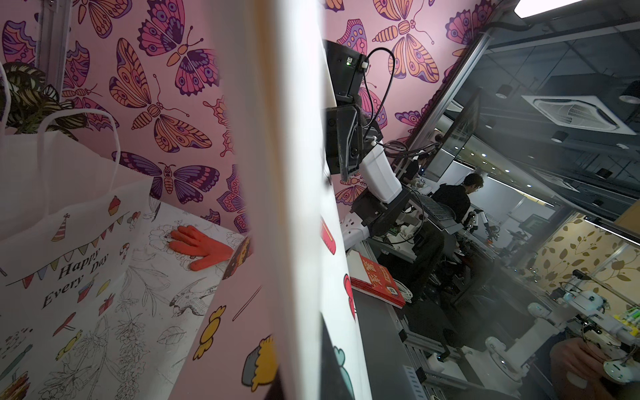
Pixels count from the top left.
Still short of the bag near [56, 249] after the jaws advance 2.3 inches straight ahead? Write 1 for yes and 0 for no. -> 1
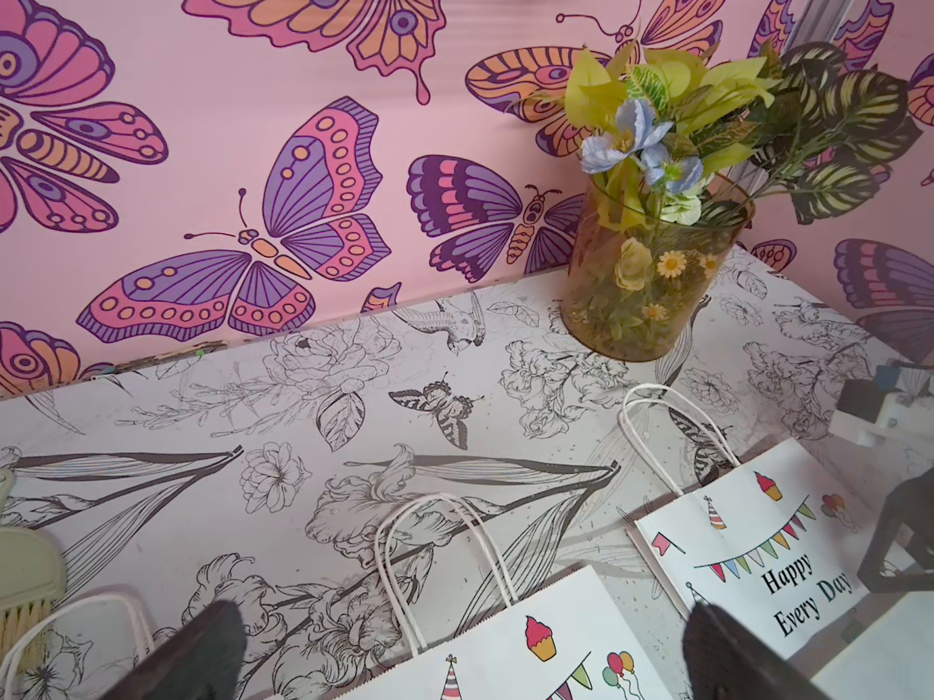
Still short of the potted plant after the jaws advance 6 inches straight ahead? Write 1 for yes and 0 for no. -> 1
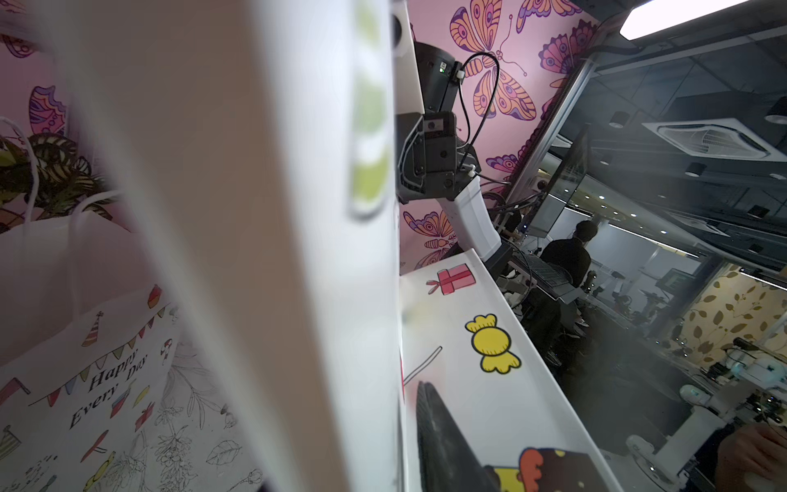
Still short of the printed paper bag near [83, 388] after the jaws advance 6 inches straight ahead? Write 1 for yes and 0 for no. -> 0
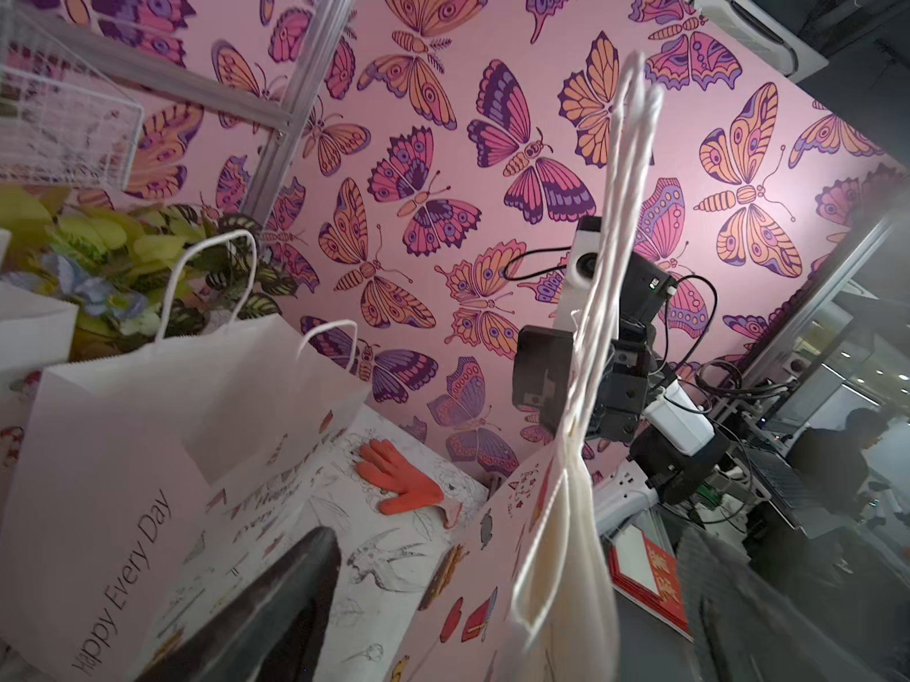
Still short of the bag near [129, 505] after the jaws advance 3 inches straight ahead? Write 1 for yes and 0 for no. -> 1
